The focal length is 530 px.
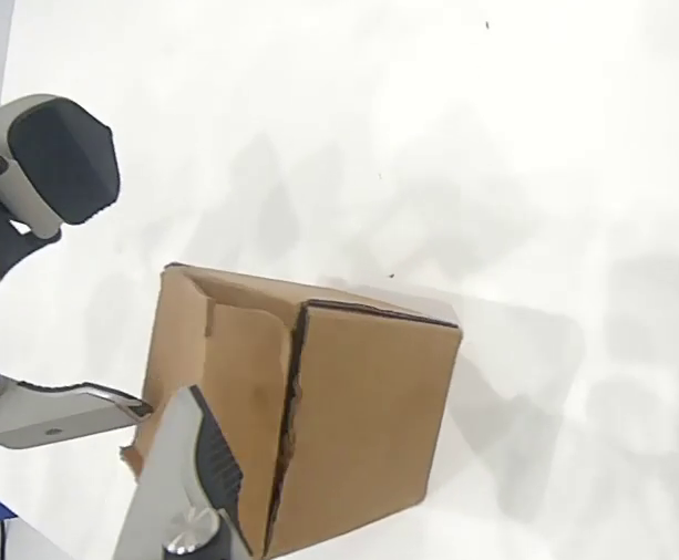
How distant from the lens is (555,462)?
17.3cm

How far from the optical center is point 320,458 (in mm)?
163

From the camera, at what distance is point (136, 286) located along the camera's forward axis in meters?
0.399

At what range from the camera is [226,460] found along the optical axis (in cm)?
11.0

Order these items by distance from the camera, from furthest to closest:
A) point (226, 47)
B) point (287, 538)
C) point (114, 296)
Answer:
point (114, 296) > point (226, 47) > point (287, 538)

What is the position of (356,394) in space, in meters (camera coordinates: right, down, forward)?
(0.007, 0.036, 0.170)

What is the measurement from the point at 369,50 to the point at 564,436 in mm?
200

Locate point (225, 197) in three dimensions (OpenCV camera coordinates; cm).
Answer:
(-6.2, -4.7, 33.8)

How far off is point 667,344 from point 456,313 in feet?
0.268

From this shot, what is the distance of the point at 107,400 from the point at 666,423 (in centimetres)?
18.3

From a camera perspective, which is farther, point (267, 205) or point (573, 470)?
point (267, 205)

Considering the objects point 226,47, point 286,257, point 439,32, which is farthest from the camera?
point 226,47

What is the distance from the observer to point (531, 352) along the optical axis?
186mm

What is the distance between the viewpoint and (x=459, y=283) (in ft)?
0.700

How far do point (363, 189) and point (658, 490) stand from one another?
0.585 feet

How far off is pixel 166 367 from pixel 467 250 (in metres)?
0.119

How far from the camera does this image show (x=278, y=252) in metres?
0.296

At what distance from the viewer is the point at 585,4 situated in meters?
0.194

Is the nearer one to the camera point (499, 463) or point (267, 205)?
point (499, 463)

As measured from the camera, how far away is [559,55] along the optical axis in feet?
0.648

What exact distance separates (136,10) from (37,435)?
37.0 centimetres

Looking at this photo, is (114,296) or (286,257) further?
(114,296)

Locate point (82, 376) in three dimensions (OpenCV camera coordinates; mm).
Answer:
(-190, 74, 438)
